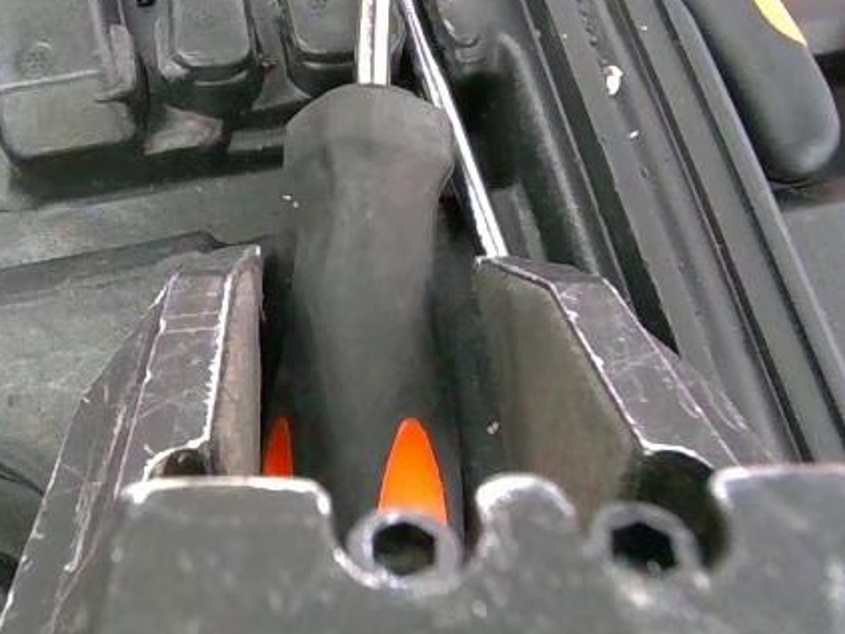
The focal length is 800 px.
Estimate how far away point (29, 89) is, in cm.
12.0
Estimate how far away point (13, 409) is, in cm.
10.2
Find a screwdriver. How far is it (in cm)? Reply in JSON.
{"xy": [363, 229], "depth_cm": 9.1}
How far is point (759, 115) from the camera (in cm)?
11.3
